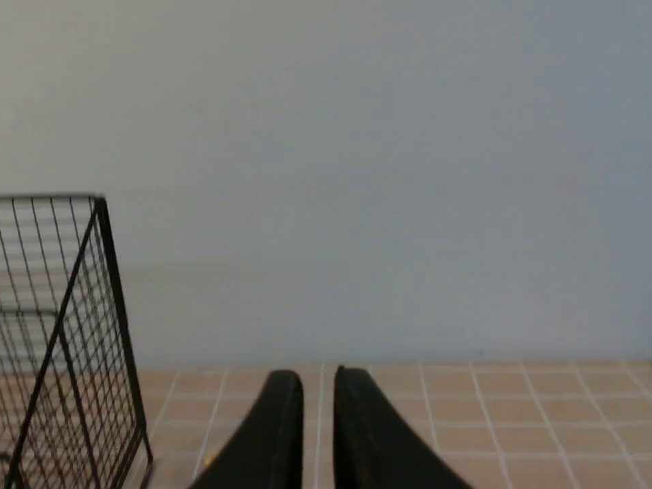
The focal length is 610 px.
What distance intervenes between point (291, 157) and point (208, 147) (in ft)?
0.247

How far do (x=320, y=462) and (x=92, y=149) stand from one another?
34.3cm

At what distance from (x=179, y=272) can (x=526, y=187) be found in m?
0.338

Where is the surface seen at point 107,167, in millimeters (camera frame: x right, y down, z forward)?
(-200, -71, 553)

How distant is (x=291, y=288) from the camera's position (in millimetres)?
621

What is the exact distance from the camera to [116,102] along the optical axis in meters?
0.527

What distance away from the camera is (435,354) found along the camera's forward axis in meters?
0.657

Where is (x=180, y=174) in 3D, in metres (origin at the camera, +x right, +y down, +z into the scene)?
(-0.134, -0.065, 0.557)

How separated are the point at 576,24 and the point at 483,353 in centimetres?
32.7

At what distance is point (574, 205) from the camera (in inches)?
22.77

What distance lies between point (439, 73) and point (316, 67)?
101 mm

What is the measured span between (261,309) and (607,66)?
381mm

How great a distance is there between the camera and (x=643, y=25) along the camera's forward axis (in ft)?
1.661

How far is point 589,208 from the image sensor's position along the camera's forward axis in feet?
1.903

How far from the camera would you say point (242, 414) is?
1.919ft

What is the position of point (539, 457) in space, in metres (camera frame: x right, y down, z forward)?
(0.180, 0.180, 0.535)

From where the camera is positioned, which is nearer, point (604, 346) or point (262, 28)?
point (262, 28)

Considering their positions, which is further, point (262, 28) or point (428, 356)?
point (428, 356)

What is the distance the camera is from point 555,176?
1.853 feet

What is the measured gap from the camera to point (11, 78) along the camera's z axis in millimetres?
516
